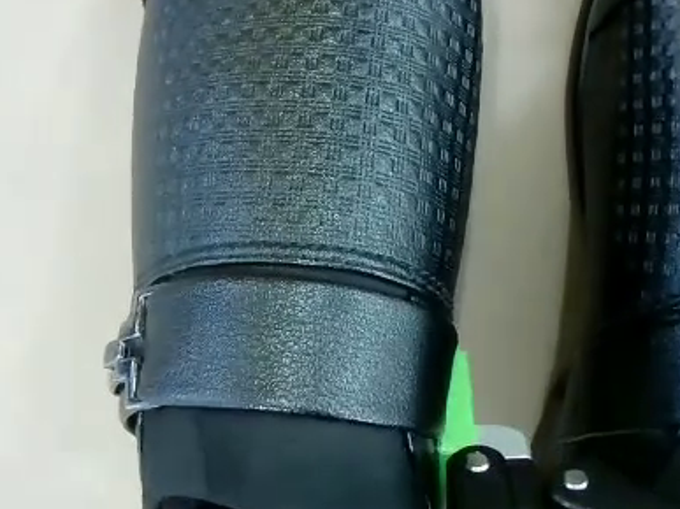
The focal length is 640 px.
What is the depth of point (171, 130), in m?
0.119
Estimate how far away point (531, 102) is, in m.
0.176
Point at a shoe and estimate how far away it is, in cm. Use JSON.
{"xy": [310, 60], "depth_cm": 11.4}
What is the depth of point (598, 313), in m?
0.145
